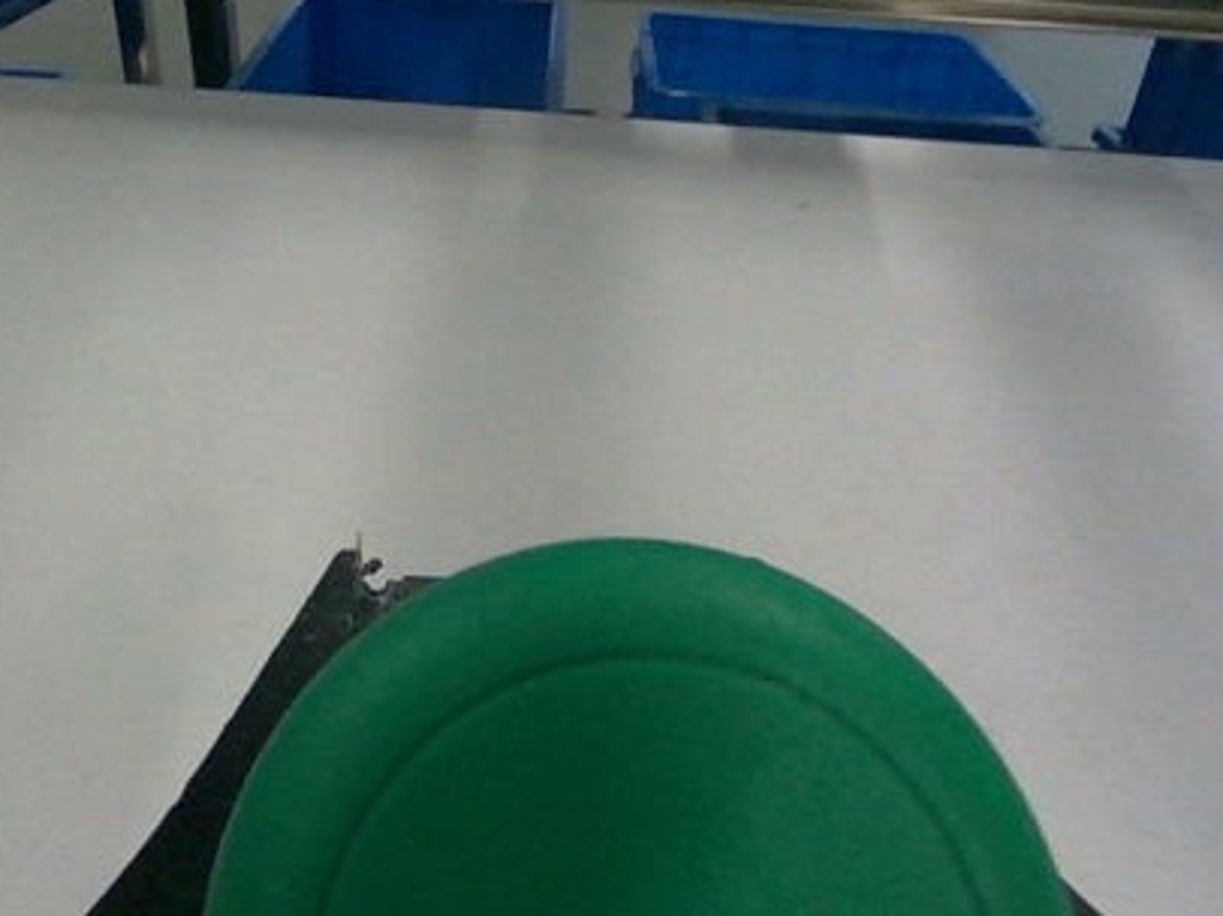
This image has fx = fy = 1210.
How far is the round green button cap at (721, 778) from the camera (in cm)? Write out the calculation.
Physical size: about 4.3 cm
Opposite edges: (248, 778), (1013, 778)
Size in the image = 1013 - 248 = 765 px
Distance = focal length * physical size / size in the image = 1210 * 4.3 / 765 = 6.8 cm
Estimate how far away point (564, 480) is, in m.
0.433
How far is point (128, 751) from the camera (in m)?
0.346
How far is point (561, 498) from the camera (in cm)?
42.7
